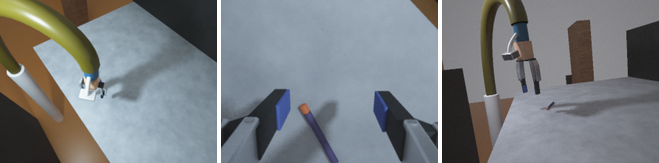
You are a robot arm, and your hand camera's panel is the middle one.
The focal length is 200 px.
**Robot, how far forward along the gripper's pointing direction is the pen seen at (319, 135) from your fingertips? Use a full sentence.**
For the fingertips to be even with the pen seen at (319, 135), the arm must advance 72 millimeters.

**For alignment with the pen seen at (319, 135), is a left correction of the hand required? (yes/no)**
Yes

